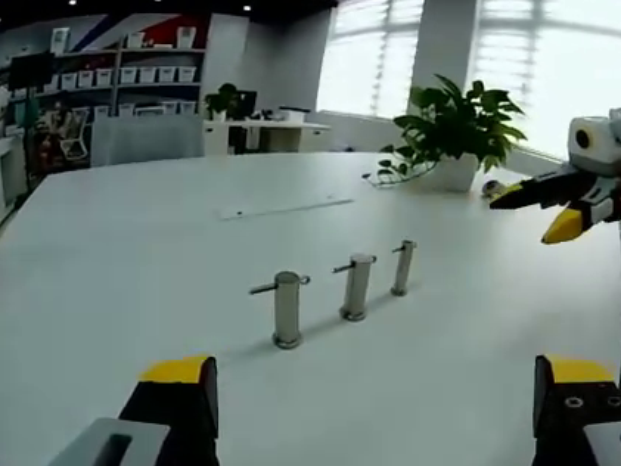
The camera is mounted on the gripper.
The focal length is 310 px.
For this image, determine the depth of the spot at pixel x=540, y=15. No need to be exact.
155 cm
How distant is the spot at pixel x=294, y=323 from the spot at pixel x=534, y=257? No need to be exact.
46 cm
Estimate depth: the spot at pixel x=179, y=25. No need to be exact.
414 cm
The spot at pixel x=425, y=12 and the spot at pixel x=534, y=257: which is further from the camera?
The spot at pixel x=425, y=12
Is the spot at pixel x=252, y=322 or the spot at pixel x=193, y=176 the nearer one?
The spot at pixel x=252, y=322
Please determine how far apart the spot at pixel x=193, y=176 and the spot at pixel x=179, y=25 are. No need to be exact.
515 cm
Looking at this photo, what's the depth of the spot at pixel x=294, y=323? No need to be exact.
25 cm
